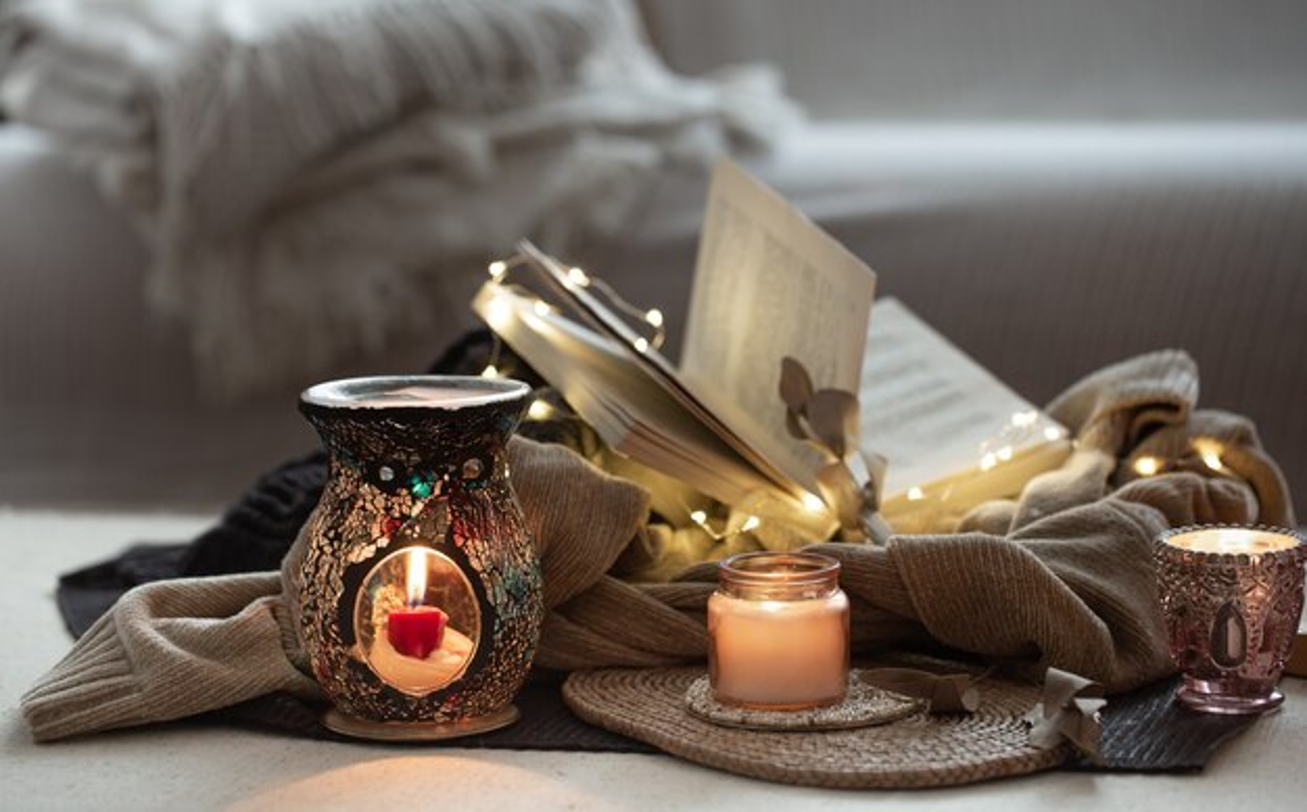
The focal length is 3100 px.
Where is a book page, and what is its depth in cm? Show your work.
Pixel: (769, 316)
Endpoints: (752, 178), (786, 474)
Size in the image = √((786 - 752)² + (474 - 178)²) = 298 px
True size ≈ 14.5 cm
Distance from the camera = focal length · true size / size in the image = 3100 · 14.5 / 298 = 150.8 cm
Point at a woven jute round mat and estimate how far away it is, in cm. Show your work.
Pixel: (827, 748)
Endpoints: (568, 706), (1065, 756)
Size in the image = √((1065 - 568)² + (756 - 706)²) = 500 px
True size ≈ 20.2 cm
Distance from the camera = focal length · true size / size in the image = 3100 · 20.2 / 500 = 125.2 cm
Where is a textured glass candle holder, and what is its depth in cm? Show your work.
Pixel: (420, 556)
Endpoints: (416, 380), (424, 735)
Size in the image = √((424 - 416)² + (735 - 380)²) = 355 px
True size ≈ 14.6 cm
Distance from the camera = focal length · true size / size in the image = 3100 · 14.6 / 355 = 127.5 cm
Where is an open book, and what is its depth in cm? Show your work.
Pixel: (742, 368)
Endpoints: (479, 297), (1063, 443)
Size in the image = √((1063 - 479)² + (443 - 297)²) = 602 px
True size ≈ 28.7 cm
Distance from the camera = focal length · true size / size in the image = 3100 · 28.7 / 602 = 147.8 cm
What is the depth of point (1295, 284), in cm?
187.1
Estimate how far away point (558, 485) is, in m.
1.36
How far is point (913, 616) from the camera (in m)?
1.34
